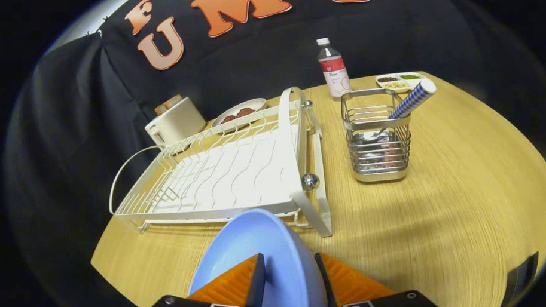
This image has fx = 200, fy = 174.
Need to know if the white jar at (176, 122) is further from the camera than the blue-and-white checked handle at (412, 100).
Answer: yep
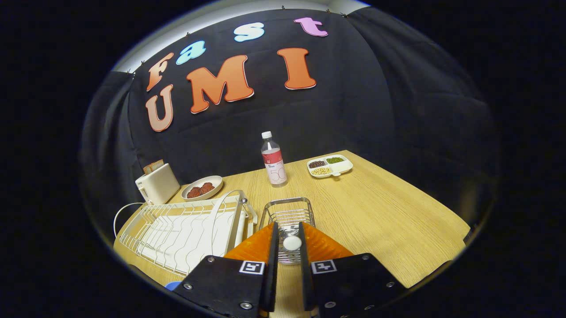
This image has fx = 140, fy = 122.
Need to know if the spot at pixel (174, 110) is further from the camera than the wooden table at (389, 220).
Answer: yep
